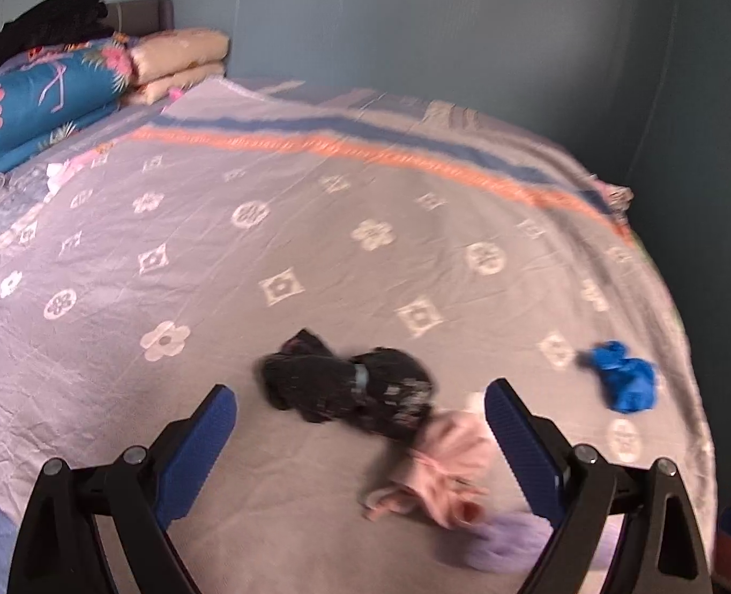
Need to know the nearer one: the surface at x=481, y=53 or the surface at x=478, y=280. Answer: the surface at x=478, y=280
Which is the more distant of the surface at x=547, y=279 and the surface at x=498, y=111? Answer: the surface at x=498, y=111
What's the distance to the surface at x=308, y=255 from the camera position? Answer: around 13.6 inches
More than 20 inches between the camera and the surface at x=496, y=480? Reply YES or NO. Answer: NO
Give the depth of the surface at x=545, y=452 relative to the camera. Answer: around 2.8 inches
